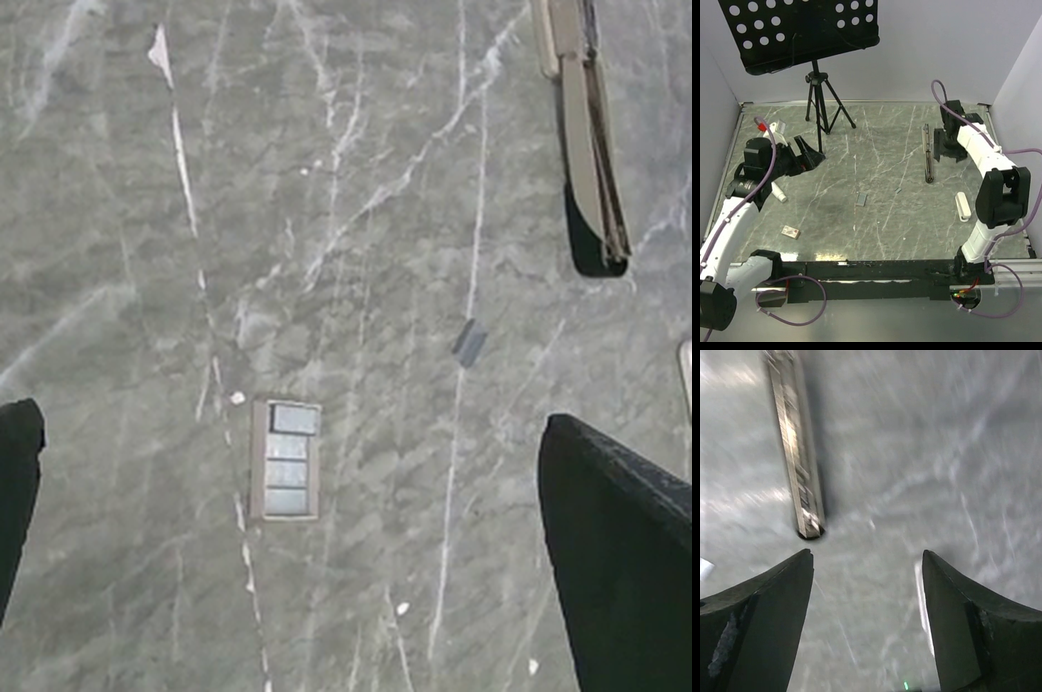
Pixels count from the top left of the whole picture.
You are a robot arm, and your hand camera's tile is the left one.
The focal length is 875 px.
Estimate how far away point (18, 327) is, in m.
0.345
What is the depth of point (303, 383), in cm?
42.4
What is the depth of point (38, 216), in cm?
35.6
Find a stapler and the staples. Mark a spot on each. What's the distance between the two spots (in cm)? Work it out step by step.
Stapler: pixel (579, 65), depth ≈ 56.2 cm
Staples: pixel (288, 457), depth ≈ 40.5 cm
Difference across the image ≈ 29.3 cm
Depth difference = 56.2 − 40.5 = 15.7 cm
Straight-line distance = √(difference across the image² + depth difference²) = √(29.3² + 15.7²) = 33.2 cm
